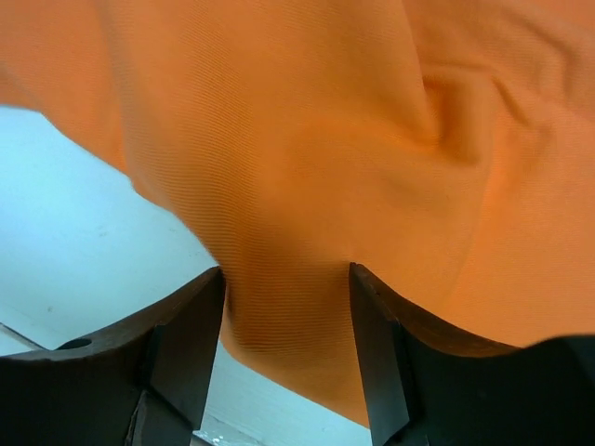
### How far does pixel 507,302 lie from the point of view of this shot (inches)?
7.1 in

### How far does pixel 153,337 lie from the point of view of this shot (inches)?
3.2 in

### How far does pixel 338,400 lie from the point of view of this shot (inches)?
6.0 in

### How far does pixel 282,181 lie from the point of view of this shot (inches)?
5.7 in

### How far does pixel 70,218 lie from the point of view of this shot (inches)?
9.4 in

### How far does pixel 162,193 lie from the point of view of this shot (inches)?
5.3 in

